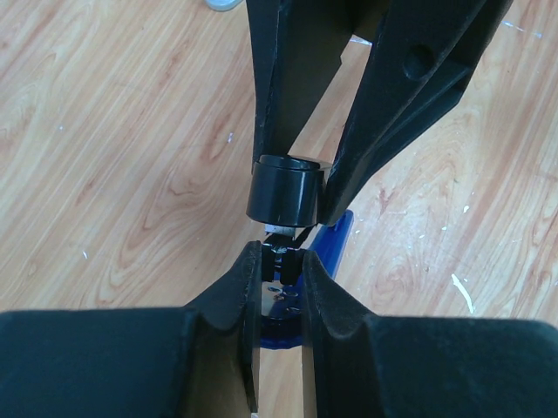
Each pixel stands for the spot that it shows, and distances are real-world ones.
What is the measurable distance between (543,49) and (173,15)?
36.2 centimetres

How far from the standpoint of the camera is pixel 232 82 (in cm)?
32.5

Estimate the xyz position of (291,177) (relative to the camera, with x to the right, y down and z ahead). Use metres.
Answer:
(0.003, -0.012, 0.120)

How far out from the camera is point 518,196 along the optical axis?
0.29 meters

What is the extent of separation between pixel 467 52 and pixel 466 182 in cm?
21.5

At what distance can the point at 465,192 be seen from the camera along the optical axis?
0.30 meters

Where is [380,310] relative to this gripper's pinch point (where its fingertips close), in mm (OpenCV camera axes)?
(80, 63, 132)

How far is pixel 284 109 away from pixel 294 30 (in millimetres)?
29

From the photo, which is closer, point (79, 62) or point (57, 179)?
point (57, 179)

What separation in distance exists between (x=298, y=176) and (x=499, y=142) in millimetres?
269

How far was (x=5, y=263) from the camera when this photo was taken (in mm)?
300

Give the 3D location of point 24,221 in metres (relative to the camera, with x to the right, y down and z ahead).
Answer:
(-0.236, 0.009, 0.306)

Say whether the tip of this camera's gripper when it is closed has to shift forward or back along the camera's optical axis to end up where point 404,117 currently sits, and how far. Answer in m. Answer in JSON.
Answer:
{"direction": "back", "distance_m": 0.025}

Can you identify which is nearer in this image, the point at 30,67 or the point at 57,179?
the point at 57,179

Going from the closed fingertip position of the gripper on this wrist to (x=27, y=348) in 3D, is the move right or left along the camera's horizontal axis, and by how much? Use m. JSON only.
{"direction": "left", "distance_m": 0.023}

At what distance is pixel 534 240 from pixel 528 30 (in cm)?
20.4

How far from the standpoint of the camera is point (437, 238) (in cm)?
29.0

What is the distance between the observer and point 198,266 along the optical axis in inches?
11.55

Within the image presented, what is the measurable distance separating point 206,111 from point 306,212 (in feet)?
0.77

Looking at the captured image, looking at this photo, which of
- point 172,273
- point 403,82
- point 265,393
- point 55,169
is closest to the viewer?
point 403,82

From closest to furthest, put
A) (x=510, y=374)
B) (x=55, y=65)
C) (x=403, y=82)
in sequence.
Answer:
(x=510, y=374)
(x=403, y=82)
(x=55, y=65)

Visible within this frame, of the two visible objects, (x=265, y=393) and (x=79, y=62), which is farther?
(x=79, y=62)

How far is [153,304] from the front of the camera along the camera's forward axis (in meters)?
0.29

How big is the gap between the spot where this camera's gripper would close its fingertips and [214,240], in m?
0.16

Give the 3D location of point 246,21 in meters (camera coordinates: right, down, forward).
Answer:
(-0.038, -0.191, 0.337)

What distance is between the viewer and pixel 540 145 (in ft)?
0.99

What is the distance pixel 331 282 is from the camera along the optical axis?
10.1 centimetres
